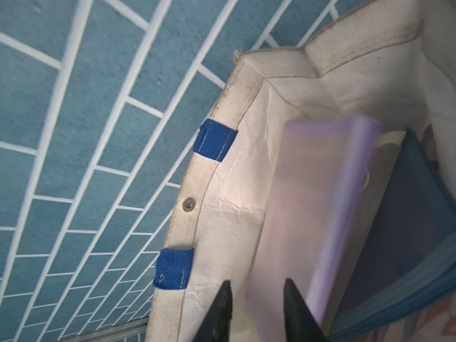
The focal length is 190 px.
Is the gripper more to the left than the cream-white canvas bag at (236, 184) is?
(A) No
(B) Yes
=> (A)
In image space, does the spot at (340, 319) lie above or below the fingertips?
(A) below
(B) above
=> (A)
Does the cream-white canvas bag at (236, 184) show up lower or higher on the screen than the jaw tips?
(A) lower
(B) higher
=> (B)
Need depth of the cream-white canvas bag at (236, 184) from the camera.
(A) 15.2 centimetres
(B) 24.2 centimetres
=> (B)
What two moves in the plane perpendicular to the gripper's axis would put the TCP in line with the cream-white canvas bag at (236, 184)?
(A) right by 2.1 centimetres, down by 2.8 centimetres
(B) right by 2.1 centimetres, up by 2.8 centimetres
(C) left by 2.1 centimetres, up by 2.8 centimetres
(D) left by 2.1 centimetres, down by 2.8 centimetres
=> (D)
